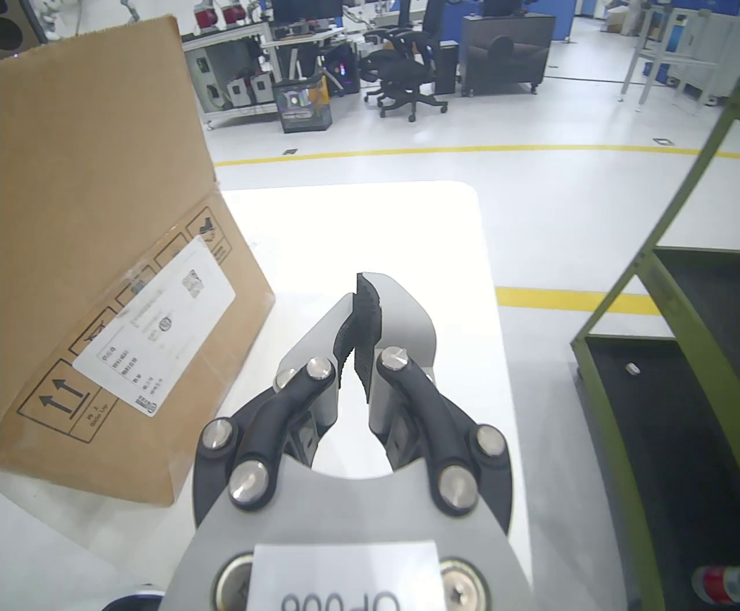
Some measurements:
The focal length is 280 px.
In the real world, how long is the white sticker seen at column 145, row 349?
~132 mm
